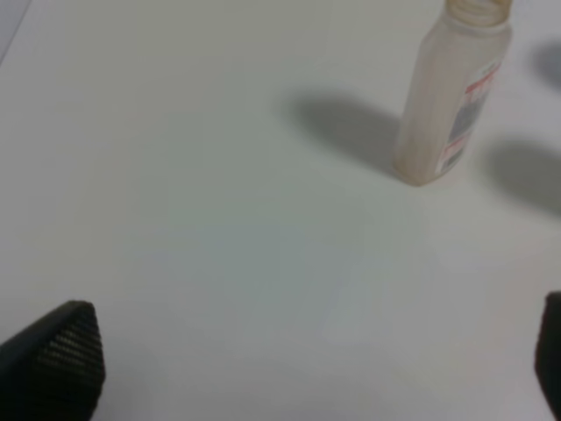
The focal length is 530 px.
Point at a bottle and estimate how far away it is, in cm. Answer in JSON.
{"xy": [450, 93], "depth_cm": 34.1}
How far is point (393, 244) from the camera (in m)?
0.379
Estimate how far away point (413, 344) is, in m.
0.330
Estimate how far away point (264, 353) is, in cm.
32.5
